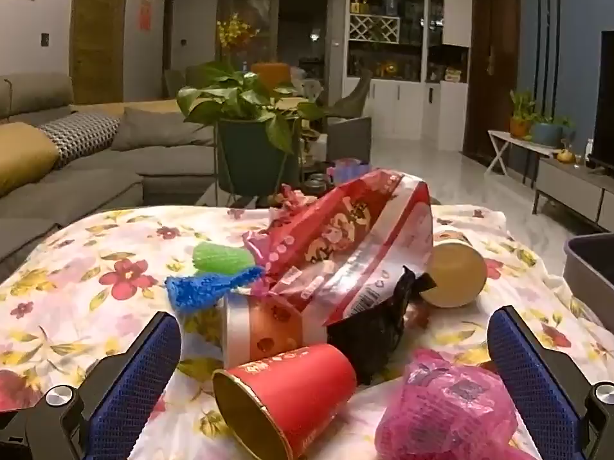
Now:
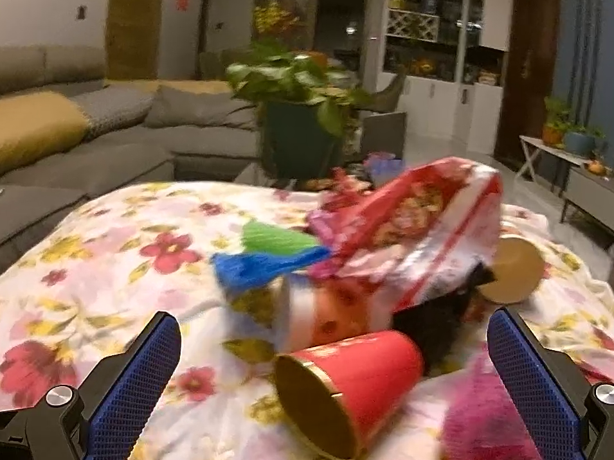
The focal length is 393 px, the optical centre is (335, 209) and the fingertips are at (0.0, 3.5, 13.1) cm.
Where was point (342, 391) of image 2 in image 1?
[267, 405]
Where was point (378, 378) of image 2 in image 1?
[307, 391]
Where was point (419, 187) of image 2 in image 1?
[348, 202]
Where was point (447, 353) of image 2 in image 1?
[387, 362]
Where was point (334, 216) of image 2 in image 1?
[267, 237]
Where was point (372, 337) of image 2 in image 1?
[303, 351]
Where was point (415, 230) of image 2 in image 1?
[344, 244]
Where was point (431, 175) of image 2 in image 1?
[360, 189]
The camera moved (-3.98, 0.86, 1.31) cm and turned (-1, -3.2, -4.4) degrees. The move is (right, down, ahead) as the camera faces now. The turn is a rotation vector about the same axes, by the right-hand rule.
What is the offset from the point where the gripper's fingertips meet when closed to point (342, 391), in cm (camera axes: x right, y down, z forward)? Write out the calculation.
Match in image 1: (267, 405)
Lens distortion: too large to triangulate
Depth by eye: about 20.0 cm
Right of the camera: about 0.4 cm
Down from the camera: about 10.1 cm
From the fingertips = (right, down, depth) - fingertips = (0.4, 10.1, 20.0) - (0.0, 3.5, 13.1) = (0.4, 6.6, 6.9) cm
Between the fingers? no
